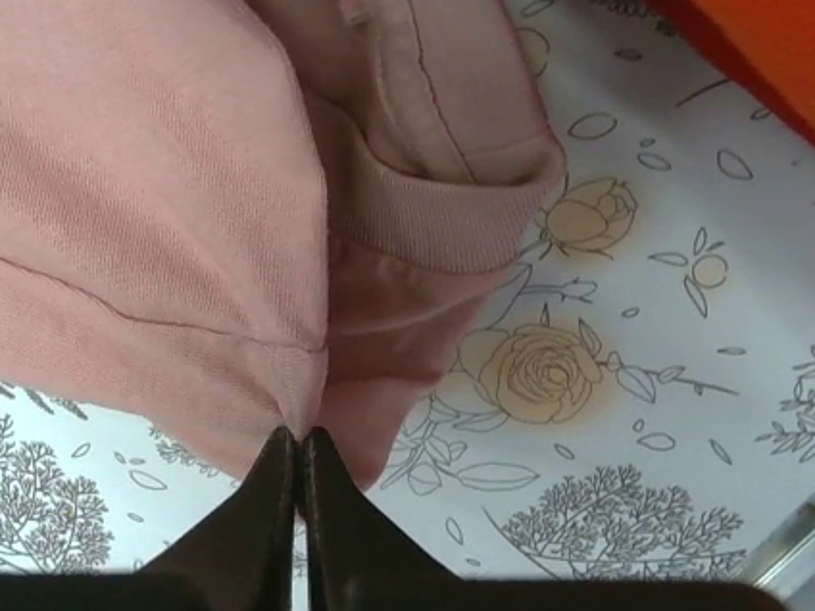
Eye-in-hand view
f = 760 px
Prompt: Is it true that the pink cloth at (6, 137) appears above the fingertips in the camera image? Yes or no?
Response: yes

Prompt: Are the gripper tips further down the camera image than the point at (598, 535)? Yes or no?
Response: no

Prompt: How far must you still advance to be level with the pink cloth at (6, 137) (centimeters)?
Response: 6.2 centimeters

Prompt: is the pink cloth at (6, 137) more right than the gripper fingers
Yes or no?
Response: no

